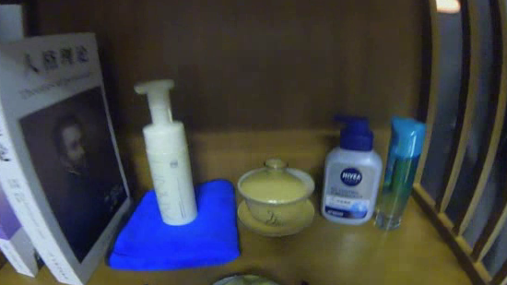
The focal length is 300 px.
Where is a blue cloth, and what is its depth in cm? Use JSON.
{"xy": [159, 246], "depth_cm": 28.6}
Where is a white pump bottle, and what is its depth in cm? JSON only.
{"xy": [167, 148], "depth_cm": 29.3}
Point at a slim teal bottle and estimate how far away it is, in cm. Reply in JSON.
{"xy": [408, 129], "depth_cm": 24.8}
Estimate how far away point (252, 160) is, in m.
0.397
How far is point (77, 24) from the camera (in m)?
0.322
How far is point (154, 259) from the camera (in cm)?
28.0
